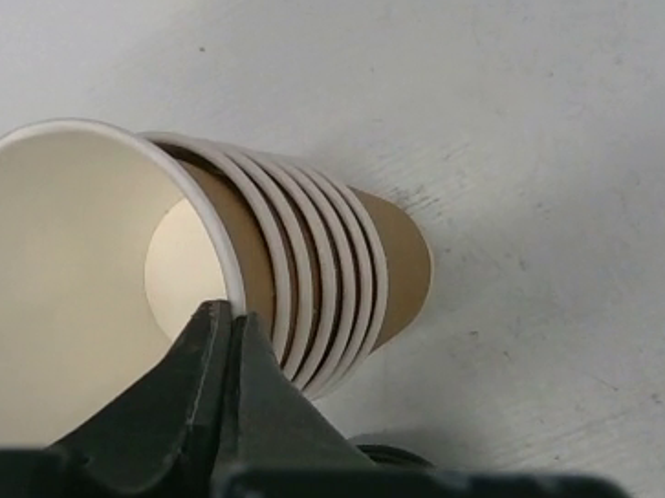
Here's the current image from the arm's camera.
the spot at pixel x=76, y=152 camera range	17 cm
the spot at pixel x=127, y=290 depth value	22 cm
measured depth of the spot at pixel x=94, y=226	20 cm
